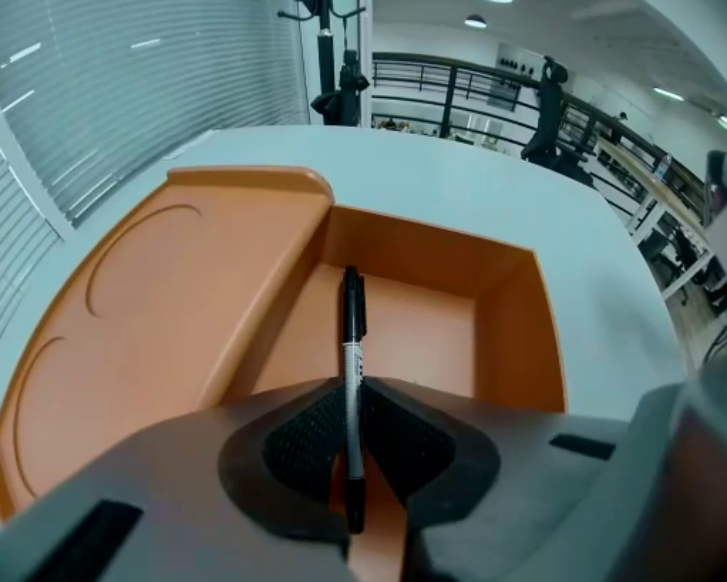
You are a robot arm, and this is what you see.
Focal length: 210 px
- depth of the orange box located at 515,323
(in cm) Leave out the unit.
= 11.1
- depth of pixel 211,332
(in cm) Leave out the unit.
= 6.5
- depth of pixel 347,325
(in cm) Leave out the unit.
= 12.7
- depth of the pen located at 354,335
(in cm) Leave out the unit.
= 12.4
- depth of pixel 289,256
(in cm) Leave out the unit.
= 8.5
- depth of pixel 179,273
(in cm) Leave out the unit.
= 7.6
